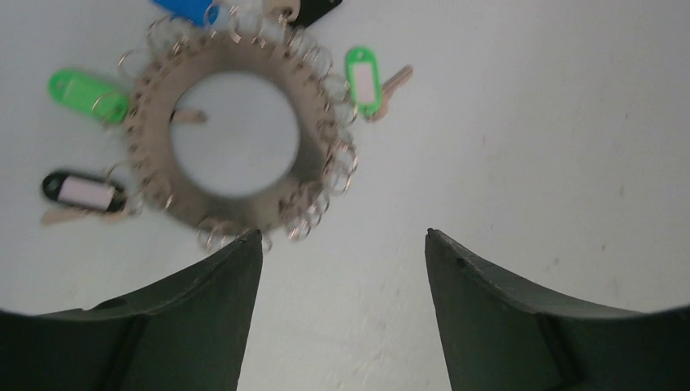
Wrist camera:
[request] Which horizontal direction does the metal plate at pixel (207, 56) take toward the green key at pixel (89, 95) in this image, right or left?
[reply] Left
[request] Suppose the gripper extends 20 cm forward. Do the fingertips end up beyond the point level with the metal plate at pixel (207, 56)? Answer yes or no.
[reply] Yes
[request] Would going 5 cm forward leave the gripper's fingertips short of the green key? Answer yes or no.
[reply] Yes
